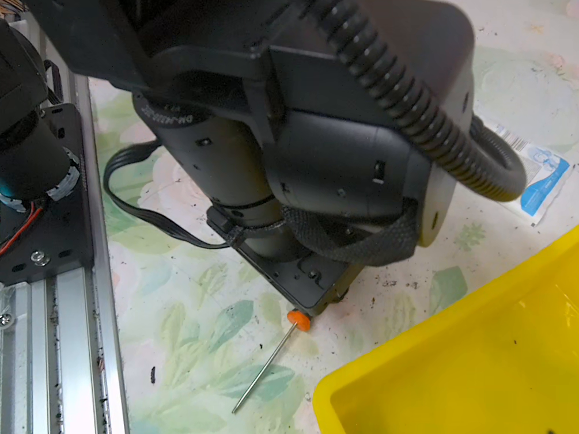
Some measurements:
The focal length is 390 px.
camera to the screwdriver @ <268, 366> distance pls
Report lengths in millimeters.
292 mm.
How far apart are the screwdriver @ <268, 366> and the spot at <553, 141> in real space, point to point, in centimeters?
37.8 cm.
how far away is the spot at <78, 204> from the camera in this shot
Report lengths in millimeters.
387 mm.
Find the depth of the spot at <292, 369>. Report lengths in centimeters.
28.8 cm.
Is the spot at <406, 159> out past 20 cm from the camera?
No.
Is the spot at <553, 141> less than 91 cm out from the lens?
Yes.
